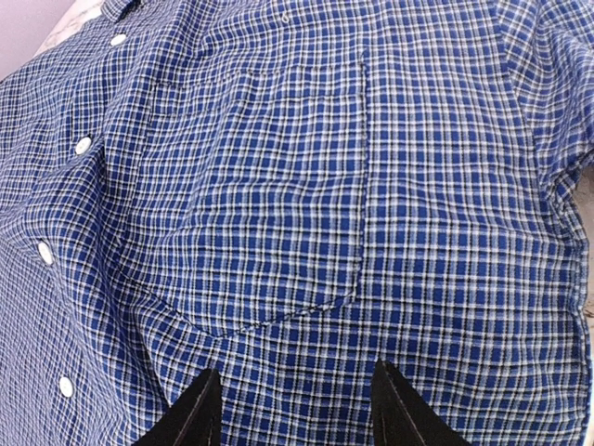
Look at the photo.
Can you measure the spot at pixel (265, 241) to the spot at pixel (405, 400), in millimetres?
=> 79 mm
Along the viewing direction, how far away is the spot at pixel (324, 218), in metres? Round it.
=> 0.12 m
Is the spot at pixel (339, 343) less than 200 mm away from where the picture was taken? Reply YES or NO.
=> YES
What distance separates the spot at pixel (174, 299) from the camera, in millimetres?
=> 137 mm
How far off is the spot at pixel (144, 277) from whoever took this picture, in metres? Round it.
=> 0.15 m
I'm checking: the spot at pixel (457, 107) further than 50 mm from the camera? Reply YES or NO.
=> YES
